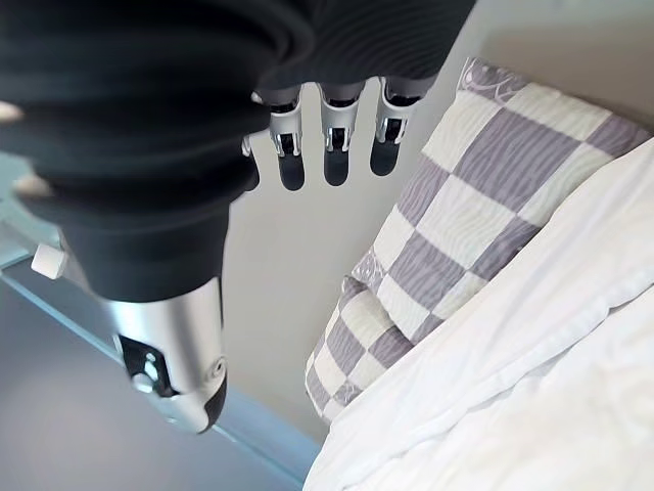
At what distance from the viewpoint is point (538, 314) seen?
0.386 metres

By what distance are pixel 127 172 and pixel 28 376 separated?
6.368 feet

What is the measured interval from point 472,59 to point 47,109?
2.357 ft

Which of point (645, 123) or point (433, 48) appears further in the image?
point (645, 123)

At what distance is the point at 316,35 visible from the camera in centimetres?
6.5

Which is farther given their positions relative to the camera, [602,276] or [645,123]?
[645,123]

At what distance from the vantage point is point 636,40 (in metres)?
0.452

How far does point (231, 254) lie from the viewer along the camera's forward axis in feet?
4.278

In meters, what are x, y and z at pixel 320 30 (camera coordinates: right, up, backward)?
(0.002, 0.047, -0.066)

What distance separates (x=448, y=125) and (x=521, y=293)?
35.0cm

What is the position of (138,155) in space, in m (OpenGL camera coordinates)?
(-0.027, 0.017, -0.051)

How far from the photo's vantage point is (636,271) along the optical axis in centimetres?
30.0

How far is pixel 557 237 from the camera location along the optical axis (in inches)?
16.36

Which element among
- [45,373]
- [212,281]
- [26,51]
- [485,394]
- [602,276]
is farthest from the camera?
[45,373]

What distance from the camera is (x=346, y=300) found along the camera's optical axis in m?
1.061

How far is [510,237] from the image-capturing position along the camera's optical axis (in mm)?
557

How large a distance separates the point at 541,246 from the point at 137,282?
51.0 cm

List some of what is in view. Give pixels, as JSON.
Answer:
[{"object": "checked pillow", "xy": [450, 246]}]
